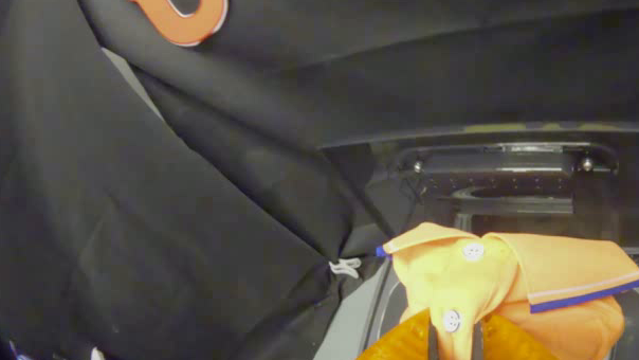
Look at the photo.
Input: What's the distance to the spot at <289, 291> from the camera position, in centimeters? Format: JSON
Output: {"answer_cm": 121.6}
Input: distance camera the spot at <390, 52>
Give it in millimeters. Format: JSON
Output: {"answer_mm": 553}
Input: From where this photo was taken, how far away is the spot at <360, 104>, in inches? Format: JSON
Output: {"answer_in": 27.5}
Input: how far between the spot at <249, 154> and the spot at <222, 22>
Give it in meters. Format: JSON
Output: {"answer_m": 0.451}
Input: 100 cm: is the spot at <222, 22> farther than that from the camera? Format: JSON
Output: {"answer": false}
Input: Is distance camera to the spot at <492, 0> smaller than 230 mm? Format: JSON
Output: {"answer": false}
